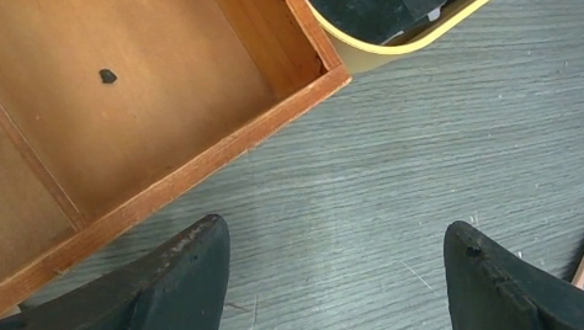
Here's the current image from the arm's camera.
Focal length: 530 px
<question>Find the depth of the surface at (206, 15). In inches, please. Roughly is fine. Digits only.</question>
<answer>8</answer>
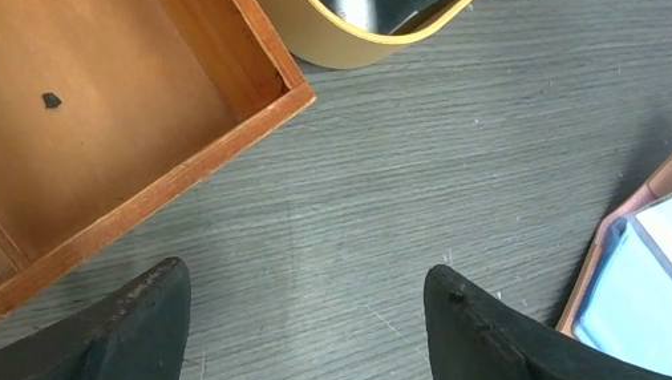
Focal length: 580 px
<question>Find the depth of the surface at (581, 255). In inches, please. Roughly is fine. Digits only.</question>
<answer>11</answer>
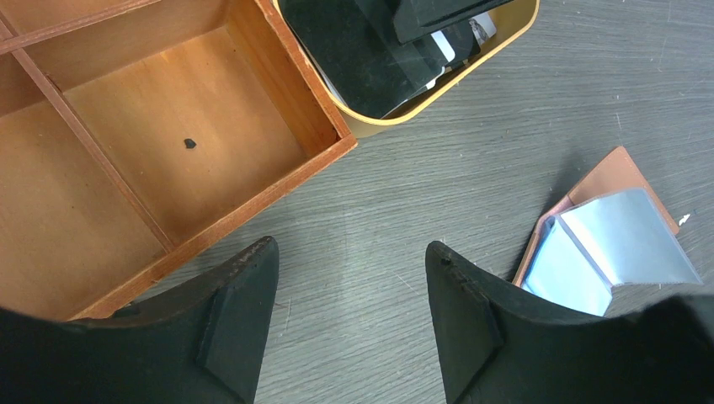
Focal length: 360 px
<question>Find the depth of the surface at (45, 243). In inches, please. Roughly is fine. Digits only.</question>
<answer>6</answer>
